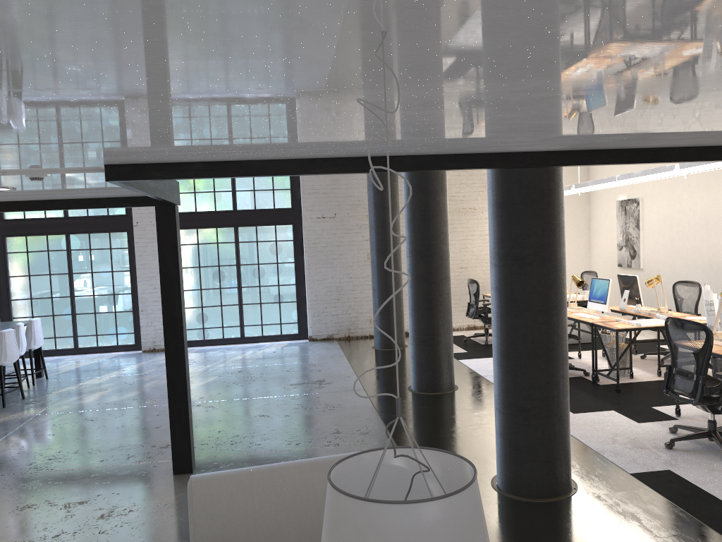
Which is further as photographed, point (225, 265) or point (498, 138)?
point (225, 265)

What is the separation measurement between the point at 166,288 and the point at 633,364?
6.32 m

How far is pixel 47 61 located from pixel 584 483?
4389 millimetres

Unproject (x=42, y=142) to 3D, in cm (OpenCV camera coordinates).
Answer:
(-125, -54, 245)

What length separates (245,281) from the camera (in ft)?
38.7

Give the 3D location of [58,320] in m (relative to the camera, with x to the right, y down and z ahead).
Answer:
(-5.52, 0.73, 11.43)

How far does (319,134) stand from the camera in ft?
8.36

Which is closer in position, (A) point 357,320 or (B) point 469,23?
(B) point 469,23

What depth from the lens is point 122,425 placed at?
664 centimetres

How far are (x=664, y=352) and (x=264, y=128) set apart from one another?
7.85 meters

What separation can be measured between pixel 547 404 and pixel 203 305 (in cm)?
857

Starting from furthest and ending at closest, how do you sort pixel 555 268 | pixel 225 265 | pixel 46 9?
pixel 225 265, pixel 555 268, pixel 46 9

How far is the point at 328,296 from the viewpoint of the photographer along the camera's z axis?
11.7 meters

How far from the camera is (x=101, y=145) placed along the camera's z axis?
8.39 feet

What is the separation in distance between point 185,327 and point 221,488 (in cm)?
248

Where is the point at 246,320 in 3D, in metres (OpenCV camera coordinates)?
(-2.17, 0.75, 11.85)

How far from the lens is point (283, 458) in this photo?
5399mm

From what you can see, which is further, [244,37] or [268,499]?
[268,499]

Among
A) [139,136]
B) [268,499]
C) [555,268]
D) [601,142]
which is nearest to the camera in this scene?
[139,136]

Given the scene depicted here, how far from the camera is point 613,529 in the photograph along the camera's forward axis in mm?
3843

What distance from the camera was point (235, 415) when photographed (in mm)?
6842

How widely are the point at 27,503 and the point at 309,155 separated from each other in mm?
3544

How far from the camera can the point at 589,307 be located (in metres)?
8.26
